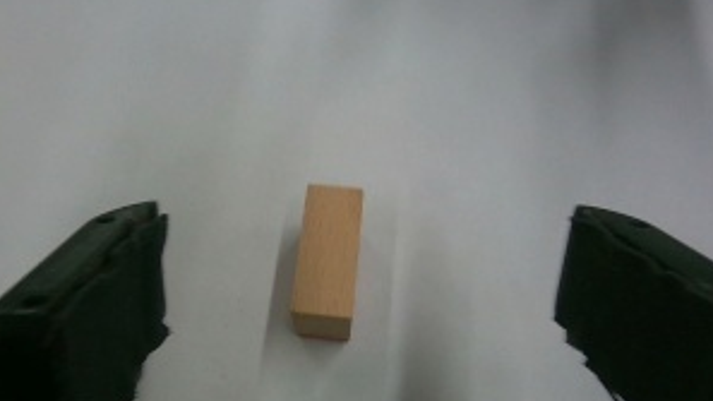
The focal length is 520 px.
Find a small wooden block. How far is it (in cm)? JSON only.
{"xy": [334, 205], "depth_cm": 13.4}
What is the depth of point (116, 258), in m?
0.079
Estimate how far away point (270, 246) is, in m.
0.157
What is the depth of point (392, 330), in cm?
14.5
